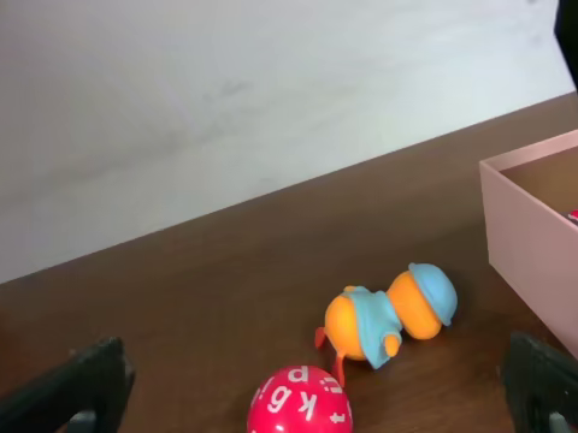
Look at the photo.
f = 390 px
Question: Next: point 59,183 or point 116,298, which is closer to the camera?
Answer: Point 116,298.

Question: depth of point 523,391
(in m) Roughly is fine.
Answer: Roughly 0.08 m.

Question: What is the true 3D distance from point 379,359 to point 183,291? (in m) Roughly is fine.
Answer: Roughly 0.27 m.

Question: please estimate depth for point 379,359
(in m) Roughly is fine.
Answer: Roughly 0.27 m.

Question: So how far away from us is point 183,291 in this picture? (in m) Roughly is fine.
Answer: Roughly 0.47 m.

